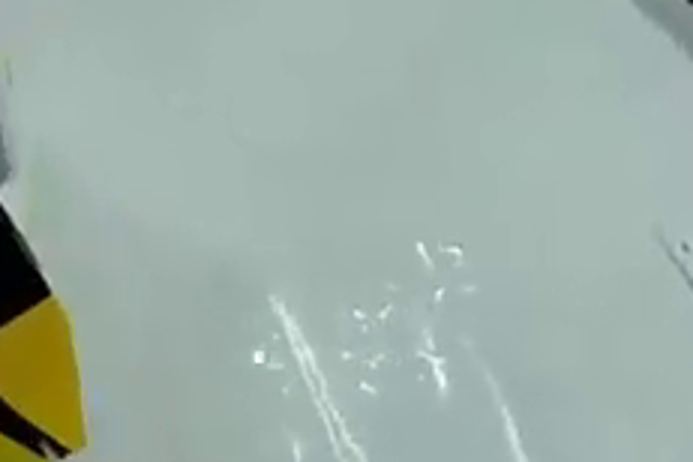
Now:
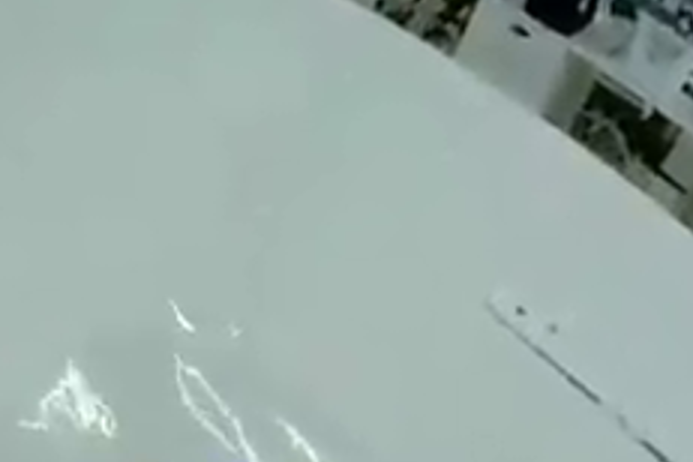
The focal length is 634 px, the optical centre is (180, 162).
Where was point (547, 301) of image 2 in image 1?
out of view
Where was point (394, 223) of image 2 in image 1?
[576, 130]
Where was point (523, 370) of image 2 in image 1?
[682, 306]
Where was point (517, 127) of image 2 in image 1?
[686, 78]
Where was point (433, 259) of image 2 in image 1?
[610, 174]
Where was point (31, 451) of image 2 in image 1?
[209, 269]
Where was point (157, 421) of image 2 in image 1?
[345, 263]
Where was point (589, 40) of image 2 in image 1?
out of view
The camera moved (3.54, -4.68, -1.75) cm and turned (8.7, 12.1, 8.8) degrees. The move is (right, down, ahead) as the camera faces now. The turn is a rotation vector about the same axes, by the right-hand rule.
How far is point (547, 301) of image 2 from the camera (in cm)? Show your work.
Same point in image 1: out of view, so can't triangulate
Estimated depth ≈ 47.3 cm
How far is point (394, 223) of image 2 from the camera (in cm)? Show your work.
Same point in image 1: (576, 130)
Lens distortion: too large to triangulate
Estimated depth ≈ 50.8 cm
